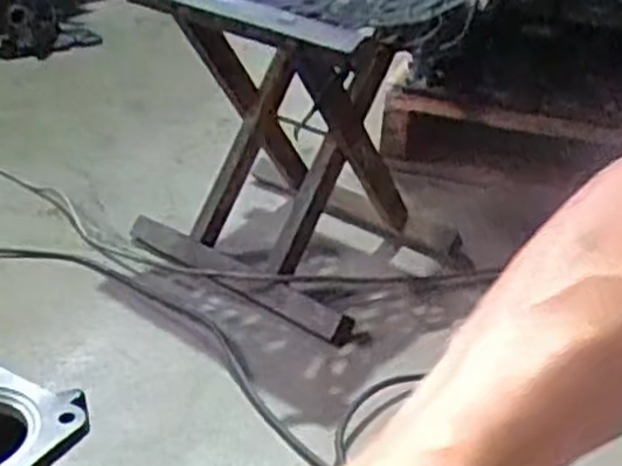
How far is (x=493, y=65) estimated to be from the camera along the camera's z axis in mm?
1123

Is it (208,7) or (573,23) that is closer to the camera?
(208,7)

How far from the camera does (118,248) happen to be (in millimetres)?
950

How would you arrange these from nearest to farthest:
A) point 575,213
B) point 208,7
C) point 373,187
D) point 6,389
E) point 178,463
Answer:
1. point 575,213
2. point 6,389
3. point 178,463
4. point 208,7
5. point 373,187

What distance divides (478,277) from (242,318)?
274 mm

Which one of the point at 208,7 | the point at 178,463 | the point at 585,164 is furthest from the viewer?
the point at 585,164

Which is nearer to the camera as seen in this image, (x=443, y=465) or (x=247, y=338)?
(x=443, y=465)

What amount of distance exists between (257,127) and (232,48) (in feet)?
0.45

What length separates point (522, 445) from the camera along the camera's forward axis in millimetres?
270

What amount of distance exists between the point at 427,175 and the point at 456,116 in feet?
0.29

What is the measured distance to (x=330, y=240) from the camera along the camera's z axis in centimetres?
96.2

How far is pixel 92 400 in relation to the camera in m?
0.74

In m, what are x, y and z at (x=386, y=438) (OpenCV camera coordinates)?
(0.025, 0.069, 0.280)

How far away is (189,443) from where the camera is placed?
0.69 metres

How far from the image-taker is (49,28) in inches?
63.88

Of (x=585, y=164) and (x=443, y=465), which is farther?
(x=585, y=164)

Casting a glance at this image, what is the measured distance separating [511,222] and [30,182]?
0.64 m

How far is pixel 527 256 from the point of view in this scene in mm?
313

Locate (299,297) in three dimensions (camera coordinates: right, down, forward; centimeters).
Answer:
(-1.1, 6.6, 84.8)

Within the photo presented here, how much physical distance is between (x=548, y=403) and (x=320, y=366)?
52.4 cm

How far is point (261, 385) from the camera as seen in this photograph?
29.89 inches

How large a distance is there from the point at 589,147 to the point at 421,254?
29.6 centimetres

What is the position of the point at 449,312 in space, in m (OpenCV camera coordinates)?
(0.145, 0.083, 0.873)
